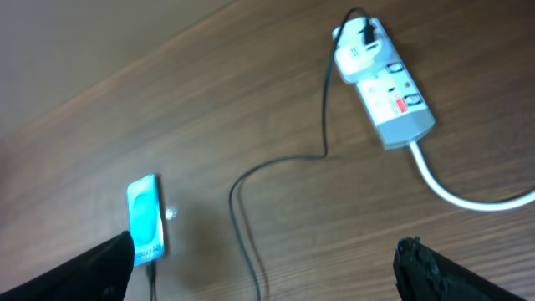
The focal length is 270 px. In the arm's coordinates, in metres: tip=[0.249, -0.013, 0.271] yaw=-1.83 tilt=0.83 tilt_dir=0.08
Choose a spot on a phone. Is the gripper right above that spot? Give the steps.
Phone: pixel (145, 226)
Spot straight below the gripper: (342, 246)
Offset right in the image: about -0.323 m
Offset up in the image: about 0.030 m
Image right, in the arm's axes = (cos(yaw), sin(yaw)) = (cos(-1.83), sin(-1.83)) = (-0.256, -0.967)
Image up, in the arm's axes = (-sin(yaw), cos(yaw)) = (0.967, -0.256)
Move = offset right * image right + offset up * image up = -0.323 * (-0.256, -0.967) + 0.030 * (0.967, -0.256) = (0.112, 0.305) m
Target = tip + move = (0.249, -0.013) + (0.112, 0.305) = (0.361, 0.292) m
Length of the move = sqrt(0.112^2 + 0.305^2) = 0.325 m
Lined up (within 0.02 m)? 0.325 >= 0.02, so no
